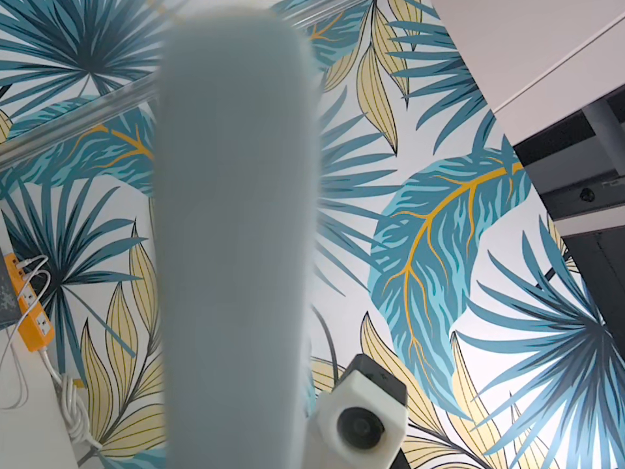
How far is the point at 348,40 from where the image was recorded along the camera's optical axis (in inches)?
35.60

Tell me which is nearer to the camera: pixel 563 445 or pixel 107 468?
pixel 107 468

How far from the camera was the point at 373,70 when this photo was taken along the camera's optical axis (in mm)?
901

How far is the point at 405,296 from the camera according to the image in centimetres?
85.4

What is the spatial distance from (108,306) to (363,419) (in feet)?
2.271

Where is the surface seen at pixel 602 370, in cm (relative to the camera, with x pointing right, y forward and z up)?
(47.6, 88.5, -21.4)

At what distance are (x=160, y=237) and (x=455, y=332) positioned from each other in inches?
33.80

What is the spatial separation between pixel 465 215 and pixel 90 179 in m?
0.717

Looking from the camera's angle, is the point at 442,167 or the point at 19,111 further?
the point at 442,167

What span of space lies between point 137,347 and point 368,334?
42.7 cm

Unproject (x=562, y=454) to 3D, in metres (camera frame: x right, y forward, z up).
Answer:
(0.404, 0.867, -0.345)

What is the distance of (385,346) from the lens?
0.842 m

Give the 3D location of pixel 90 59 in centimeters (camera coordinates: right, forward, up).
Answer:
(-38.0, 67.9, 28.3)

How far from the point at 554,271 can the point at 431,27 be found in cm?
48.2

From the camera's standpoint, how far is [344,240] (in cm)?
85.1

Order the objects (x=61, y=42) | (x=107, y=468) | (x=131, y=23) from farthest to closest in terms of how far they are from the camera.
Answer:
(x=107, y=468), (x=131, y=23), (x=61, y=42)

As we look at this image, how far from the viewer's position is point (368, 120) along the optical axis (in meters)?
0.886

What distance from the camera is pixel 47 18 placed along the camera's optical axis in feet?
1.795

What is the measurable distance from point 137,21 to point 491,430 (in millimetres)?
884

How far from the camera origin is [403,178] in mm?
877

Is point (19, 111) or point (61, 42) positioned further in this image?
point (19, 111)

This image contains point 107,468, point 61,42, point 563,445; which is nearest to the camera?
point 61,42

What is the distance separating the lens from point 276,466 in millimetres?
67
